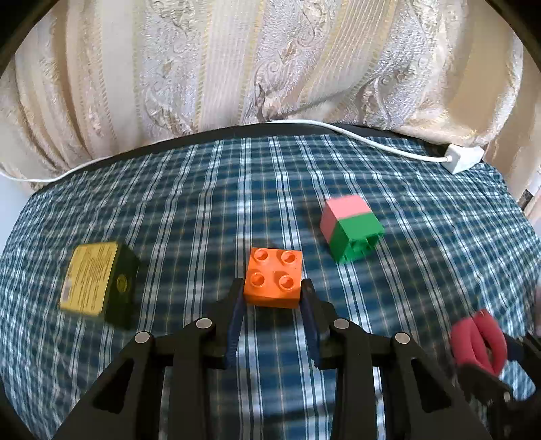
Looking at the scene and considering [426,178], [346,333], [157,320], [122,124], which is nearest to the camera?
[346,333]

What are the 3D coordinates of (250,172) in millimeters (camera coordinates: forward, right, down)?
(223, -23, -63)

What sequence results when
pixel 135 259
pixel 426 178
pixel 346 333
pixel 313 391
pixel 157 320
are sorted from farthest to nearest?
pixel 426 178 → pixel 135 259 → pixel 157 320 → pixel 313 391 → pixel 346 333

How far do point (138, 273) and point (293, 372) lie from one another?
14.1 cm

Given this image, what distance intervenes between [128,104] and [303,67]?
0.265 metres

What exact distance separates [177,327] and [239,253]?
0.073 metres

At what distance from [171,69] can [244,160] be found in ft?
0.589

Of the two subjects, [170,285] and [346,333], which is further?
[170,285]

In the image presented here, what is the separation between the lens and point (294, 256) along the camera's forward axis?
0.122 meters

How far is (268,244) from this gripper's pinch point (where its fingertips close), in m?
0.041

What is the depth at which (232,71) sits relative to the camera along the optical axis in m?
0.221

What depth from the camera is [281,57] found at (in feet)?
0.678

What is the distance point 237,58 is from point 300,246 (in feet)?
0.831

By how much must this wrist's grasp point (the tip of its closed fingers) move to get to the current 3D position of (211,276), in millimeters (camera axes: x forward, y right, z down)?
(16, -44, 0)

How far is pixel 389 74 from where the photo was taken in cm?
17.9

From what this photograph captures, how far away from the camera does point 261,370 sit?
0.345ft

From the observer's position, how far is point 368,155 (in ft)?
0.825

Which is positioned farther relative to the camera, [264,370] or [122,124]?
[122,124]

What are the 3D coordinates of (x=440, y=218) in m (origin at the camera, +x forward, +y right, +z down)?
(0.179, 0.191, -0.012)

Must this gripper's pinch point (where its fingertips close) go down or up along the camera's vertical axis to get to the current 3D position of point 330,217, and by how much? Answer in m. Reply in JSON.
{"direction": "up", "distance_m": 0.043}

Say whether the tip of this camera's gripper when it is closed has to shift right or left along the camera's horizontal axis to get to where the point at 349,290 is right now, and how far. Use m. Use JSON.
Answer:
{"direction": "right", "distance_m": 0.056}

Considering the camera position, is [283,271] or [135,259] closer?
[283,271]

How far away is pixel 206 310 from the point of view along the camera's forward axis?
129mm

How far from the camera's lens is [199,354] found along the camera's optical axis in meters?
0.060

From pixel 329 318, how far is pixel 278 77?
11.43 inches

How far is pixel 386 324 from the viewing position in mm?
119

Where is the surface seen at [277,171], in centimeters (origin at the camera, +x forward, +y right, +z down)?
(22.2, 0.7, -6.3)
